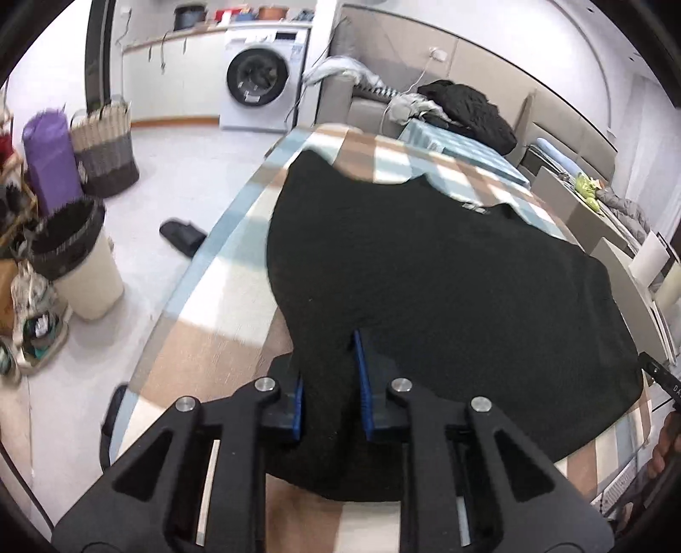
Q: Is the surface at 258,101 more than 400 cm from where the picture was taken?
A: No.
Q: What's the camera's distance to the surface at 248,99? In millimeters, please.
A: ~2005 mm.
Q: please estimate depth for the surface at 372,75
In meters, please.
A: ~1.897 m.
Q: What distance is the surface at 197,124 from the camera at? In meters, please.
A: ~2.290 m.
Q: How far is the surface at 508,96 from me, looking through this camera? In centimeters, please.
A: ~232.1 cm.
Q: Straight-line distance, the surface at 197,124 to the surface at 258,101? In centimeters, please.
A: ~82.7 cm.
